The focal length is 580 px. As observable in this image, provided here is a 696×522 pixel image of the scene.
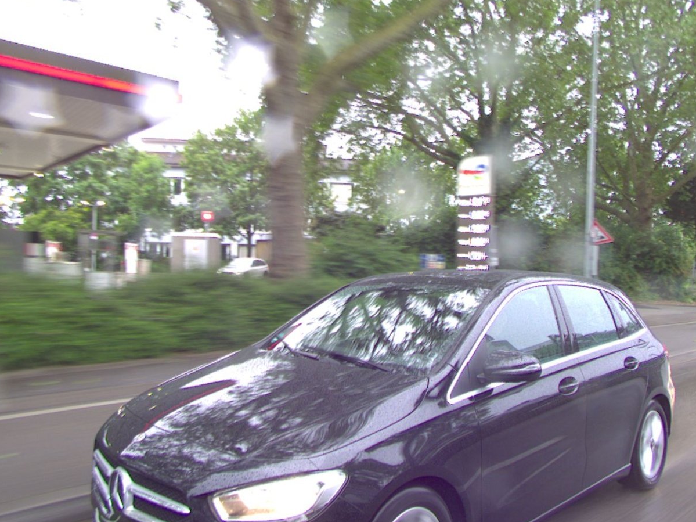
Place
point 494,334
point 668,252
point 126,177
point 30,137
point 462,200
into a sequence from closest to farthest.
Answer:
point 494,334 → point 462,200 → point 30,137 → point 668,252 → point 126,177

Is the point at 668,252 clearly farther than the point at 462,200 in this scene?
Yes

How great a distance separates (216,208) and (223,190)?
311cm

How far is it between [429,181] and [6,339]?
111 feet

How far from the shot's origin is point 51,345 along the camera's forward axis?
7.03 meters

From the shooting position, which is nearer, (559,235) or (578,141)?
(559,235)

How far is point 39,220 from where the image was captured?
41.1 meters

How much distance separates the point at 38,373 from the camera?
21.8 feet

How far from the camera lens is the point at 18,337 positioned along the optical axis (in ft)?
22.1

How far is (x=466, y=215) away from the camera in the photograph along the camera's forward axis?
16.1m

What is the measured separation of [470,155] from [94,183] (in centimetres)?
3343

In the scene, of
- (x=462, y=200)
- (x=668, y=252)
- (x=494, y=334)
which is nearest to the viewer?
(x=494, y=334)

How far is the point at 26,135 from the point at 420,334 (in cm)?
1768

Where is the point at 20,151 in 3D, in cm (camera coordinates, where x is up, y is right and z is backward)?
(392, -1222, -2091)

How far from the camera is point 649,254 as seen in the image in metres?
30.7

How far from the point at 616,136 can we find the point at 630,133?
2.73ft

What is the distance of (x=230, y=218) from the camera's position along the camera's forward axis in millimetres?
43997

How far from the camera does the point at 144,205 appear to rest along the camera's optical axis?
1730 inches

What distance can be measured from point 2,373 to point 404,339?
16.1ft

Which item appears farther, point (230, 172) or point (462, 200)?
point (230, 172)

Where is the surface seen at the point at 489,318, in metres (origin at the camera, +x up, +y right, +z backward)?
(-0.29, 0.75, -3.09)

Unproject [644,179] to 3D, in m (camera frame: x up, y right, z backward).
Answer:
(4.37, 16.42, -33.13)

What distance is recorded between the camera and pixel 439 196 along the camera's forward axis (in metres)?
40.4
